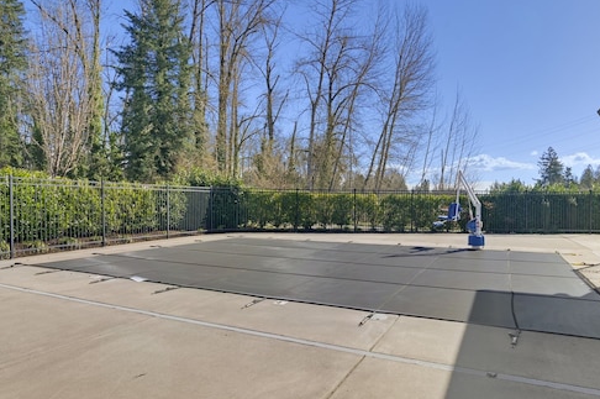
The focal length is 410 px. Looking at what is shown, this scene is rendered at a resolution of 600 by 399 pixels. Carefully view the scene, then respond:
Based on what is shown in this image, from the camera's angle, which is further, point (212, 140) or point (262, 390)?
point (212, 140)

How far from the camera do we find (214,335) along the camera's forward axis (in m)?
4.23

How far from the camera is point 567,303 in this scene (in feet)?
17.7

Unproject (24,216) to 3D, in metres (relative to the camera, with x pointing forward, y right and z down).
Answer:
(9.81, -6.42, 0.40)

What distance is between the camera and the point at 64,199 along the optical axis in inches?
426

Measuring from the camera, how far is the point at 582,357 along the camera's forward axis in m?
3.54

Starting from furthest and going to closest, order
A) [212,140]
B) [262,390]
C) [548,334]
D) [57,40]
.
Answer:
[212,140] > [57,40] > [548,334] > [262,390]

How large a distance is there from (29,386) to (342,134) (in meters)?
23.9

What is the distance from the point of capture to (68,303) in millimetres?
5535

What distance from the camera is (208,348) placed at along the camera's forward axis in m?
3.86

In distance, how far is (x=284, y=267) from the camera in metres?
8.34

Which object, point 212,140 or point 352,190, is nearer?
point 352,190

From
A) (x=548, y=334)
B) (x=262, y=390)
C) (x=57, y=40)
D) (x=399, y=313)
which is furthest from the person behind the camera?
(x=57, y=40)

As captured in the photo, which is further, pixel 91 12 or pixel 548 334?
pixel 91 12

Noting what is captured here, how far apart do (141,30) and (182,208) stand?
11318mm

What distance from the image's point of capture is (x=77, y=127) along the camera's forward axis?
586 inches

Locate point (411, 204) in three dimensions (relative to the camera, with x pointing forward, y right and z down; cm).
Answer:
(1836, 507, 22)

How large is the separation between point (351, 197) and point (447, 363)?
15198 mm

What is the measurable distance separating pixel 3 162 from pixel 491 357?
24.6 metres

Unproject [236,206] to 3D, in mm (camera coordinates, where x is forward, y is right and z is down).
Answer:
(17527, -2683, 316)

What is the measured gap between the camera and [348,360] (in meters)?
3.54

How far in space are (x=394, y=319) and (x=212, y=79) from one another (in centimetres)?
2268

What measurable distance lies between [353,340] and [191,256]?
6.43m
